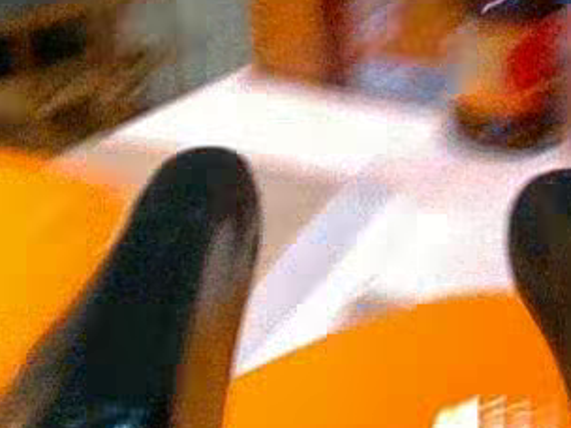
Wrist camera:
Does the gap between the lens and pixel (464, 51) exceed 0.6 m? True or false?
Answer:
False
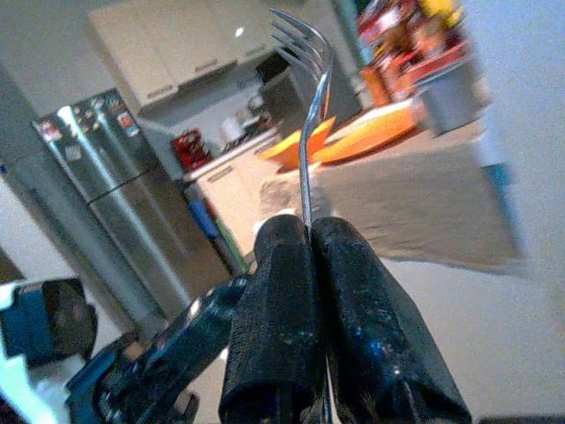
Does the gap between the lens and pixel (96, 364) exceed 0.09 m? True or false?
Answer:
True
